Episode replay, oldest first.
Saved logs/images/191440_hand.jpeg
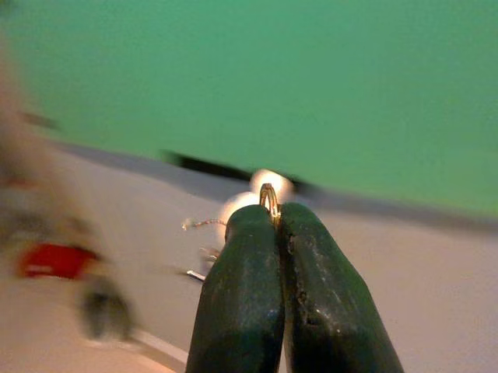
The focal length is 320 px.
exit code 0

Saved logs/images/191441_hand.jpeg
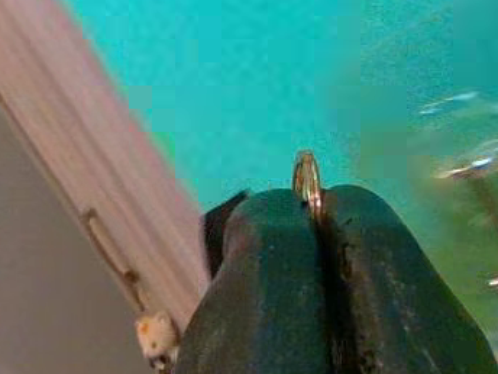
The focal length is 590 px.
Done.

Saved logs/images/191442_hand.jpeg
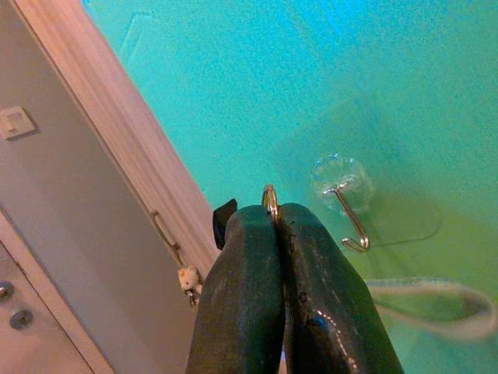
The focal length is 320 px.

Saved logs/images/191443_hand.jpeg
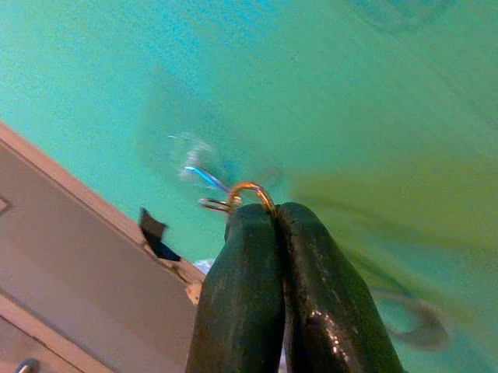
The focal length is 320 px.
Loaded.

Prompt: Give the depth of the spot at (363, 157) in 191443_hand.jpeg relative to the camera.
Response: Roughly 8 centimetres.

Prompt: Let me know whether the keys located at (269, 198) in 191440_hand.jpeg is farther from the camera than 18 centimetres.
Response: nope

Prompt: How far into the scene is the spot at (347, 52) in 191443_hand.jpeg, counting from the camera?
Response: Maybe 7 centimetres.

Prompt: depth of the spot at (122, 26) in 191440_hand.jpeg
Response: 30 centimetres, roughly.

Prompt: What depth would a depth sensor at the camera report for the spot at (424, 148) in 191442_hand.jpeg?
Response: Roughly 11 centimetres from the viewpoint.

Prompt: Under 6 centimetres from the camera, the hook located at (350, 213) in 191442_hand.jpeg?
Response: nope

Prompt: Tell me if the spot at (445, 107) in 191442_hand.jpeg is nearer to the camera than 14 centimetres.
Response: yep

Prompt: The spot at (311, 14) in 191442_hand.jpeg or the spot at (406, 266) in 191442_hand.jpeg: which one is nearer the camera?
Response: Looks like the spot at (311, 14) in 191442_hand.jpeg.

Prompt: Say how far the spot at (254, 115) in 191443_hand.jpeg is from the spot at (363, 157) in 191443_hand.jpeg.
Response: roughly 3 centimetres

